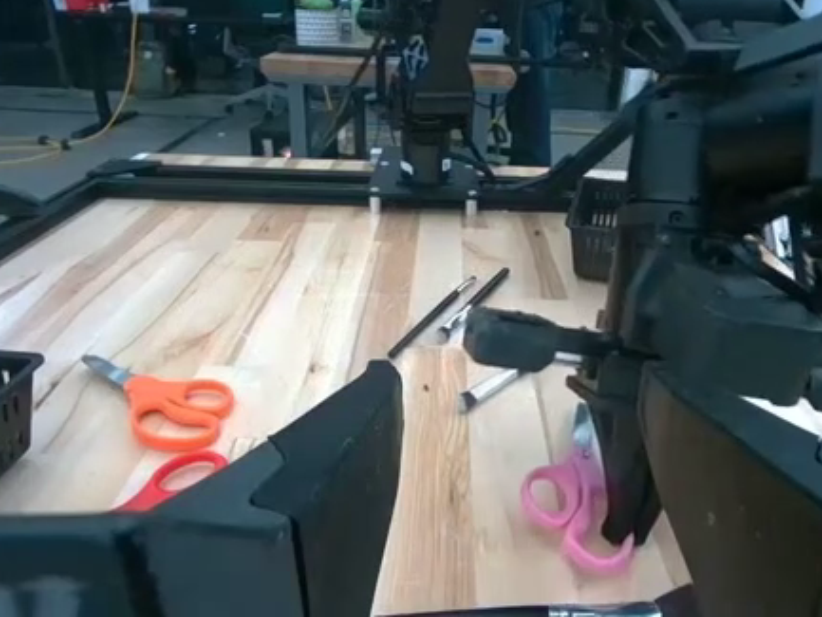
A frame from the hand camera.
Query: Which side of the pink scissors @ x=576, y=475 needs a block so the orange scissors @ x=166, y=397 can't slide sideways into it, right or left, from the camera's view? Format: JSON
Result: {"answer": "left"}
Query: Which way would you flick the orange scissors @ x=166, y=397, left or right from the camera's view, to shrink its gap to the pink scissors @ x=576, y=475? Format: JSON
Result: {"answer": "right"}
